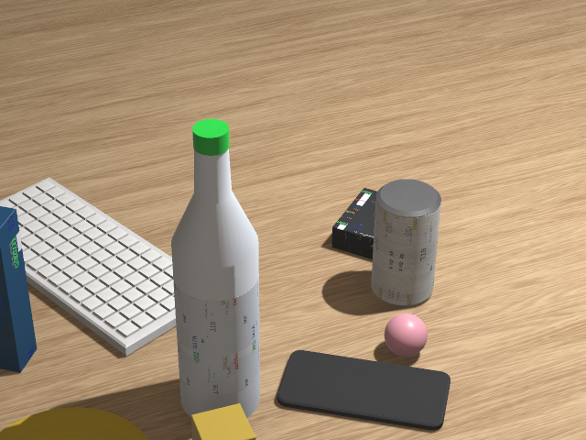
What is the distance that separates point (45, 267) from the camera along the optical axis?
1.337 metres

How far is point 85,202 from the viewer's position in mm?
1442

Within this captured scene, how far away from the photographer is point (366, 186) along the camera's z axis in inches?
58.94

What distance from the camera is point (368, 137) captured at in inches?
62.53

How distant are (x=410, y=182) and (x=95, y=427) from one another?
401mm

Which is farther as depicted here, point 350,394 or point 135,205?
point 135,205

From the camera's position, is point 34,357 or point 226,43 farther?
point 226,43

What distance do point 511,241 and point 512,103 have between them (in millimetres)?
311

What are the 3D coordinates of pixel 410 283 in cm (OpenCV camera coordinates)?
(12.1, 6.6, 129.2)

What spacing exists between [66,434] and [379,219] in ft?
1.227

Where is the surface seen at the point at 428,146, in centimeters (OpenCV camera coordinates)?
(16.9, -9.2, 157.1)

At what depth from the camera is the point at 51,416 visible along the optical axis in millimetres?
1159

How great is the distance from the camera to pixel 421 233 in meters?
1.257

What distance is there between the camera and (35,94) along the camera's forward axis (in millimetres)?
1669

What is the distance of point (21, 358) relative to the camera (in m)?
1.223

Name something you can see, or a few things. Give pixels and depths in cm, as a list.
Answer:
- phone (365, 390): 119.9 cm
- ball (406, 335): 122.3 cm

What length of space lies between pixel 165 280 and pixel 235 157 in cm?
27.6

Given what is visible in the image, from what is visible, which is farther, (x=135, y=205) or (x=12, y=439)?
(x=135, y=205)
